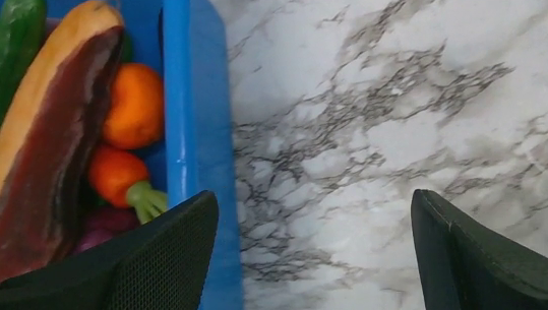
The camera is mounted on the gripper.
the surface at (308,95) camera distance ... 0.378 m
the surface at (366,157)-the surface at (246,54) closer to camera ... the surface at (366,157)
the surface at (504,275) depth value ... 0.073 m
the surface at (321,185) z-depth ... 0.362 m
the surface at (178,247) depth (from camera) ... 0.115 m
